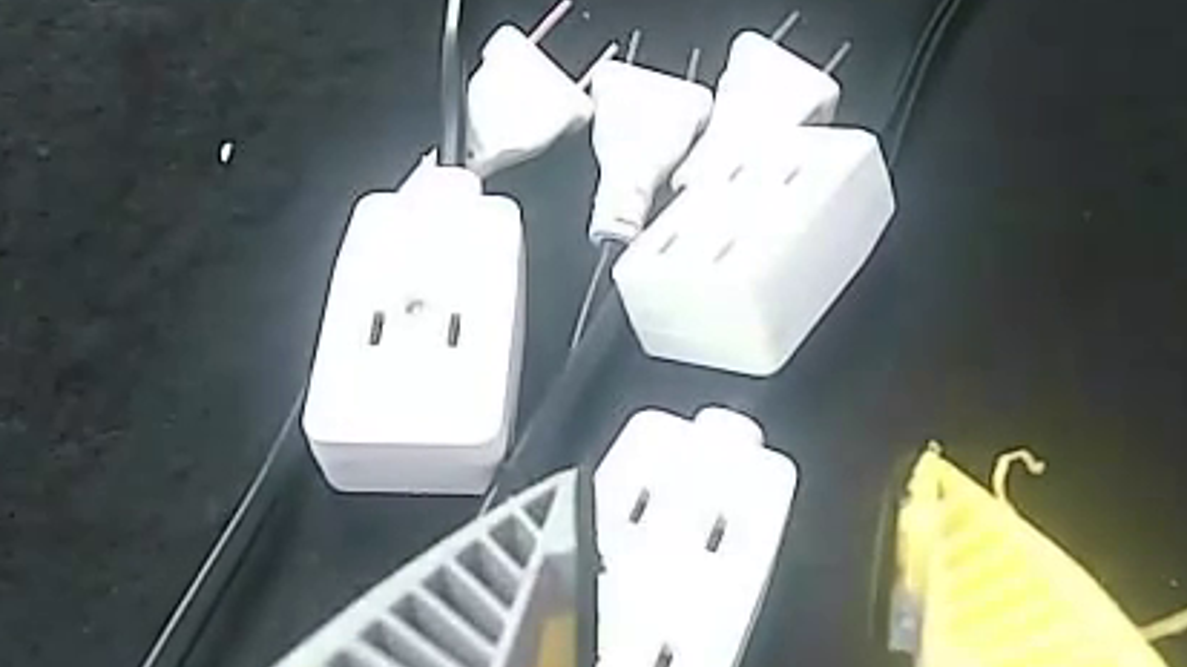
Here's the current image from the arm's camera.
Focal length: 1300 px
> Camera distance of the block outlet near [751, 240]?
20.9 centimetres.
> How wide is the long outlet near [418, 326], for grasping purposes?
3.1 centimetres.
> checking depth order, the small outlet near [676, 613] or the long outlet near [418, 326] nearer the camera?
The small outlet.
